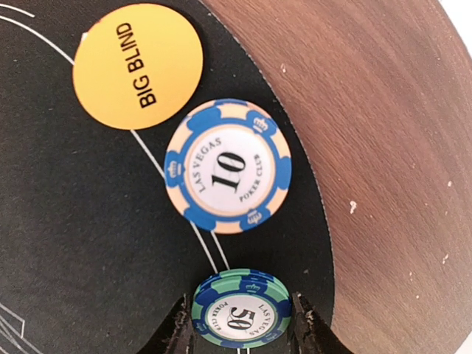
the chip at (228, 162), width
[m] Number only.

0.039

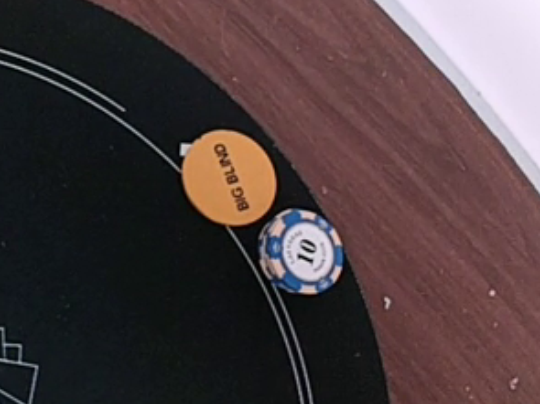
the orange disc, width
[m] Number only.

0.047

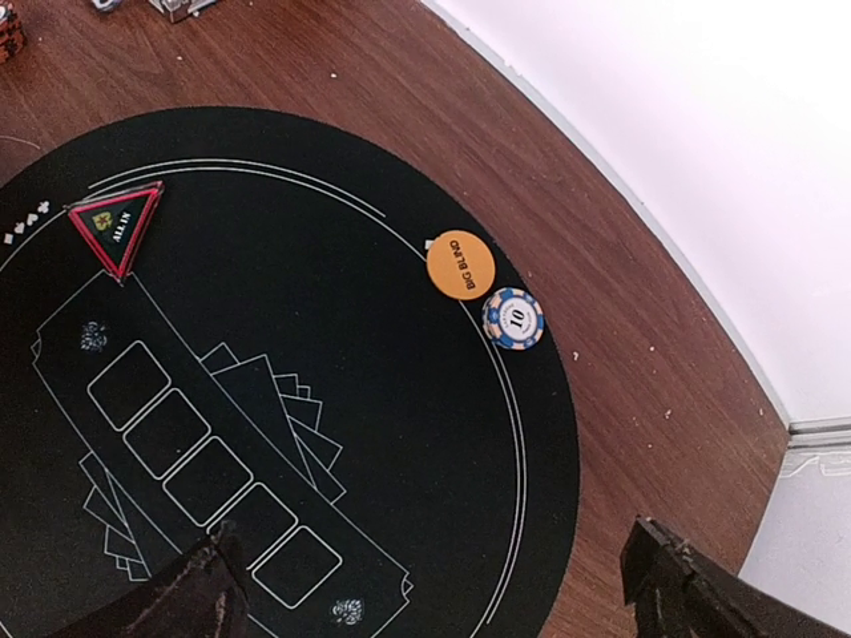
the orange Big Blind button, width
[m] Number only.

0.049

